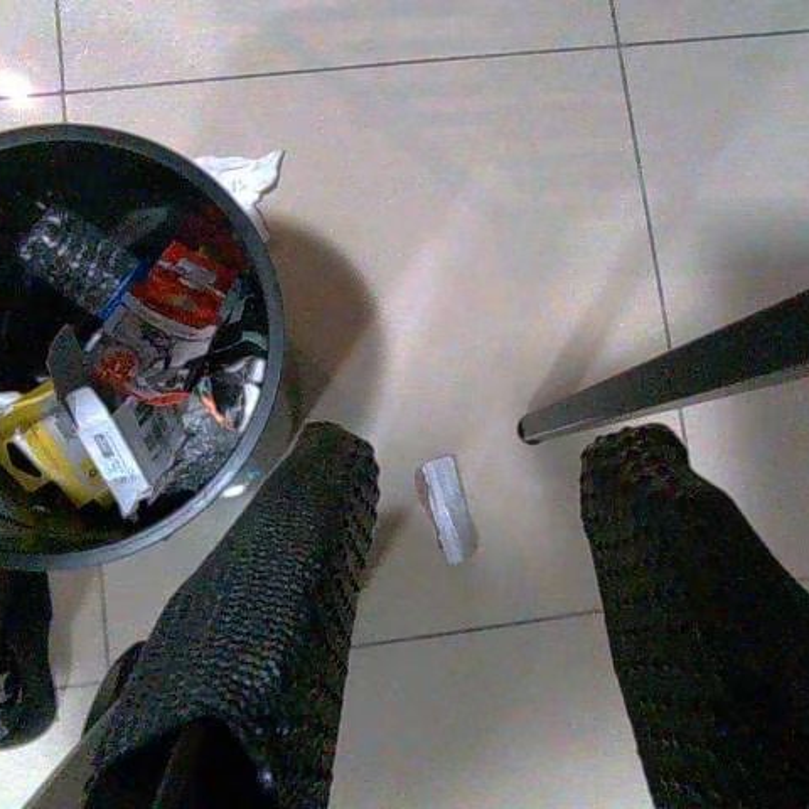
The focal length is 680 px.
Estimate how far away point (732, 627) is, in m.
0.06
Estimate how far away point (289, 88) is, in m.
0.64
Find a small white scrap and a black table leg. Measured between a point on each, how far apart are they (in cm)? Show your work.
Small white scrap: at (445, 506), depth ≈ 58.7 cm
Black table leg: at (752, 354), depth ≈ 22.1 cm
Gap in the image plane ≈ 14.1 cm
Depth gap = 58.7 - 22.1 = 36.6 cm
Straight-line distance = sqrt(gap in the image plane^2 + depth gap^2) = sqrt(14.1^2 + 36.6^2) = 39.2 cm
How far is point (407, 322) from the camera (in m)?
0.62
